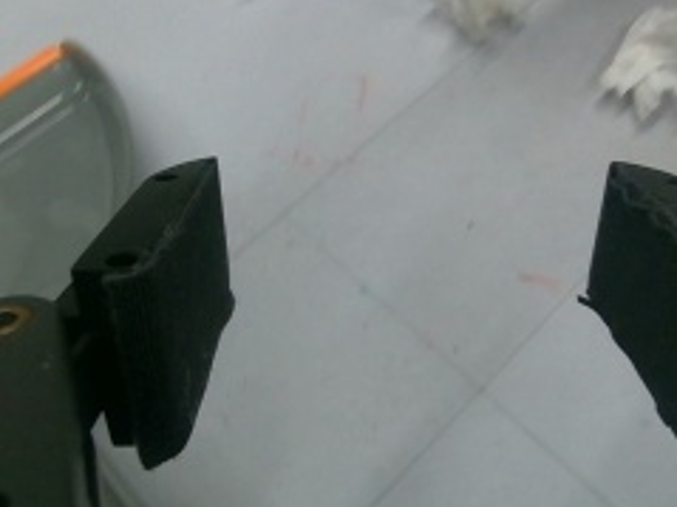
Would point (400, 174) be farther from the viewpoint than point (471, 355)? yes
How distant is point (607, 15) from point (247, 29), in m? Estimated: 0.150 metres.
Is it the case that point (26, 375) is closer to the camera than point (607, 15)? yes
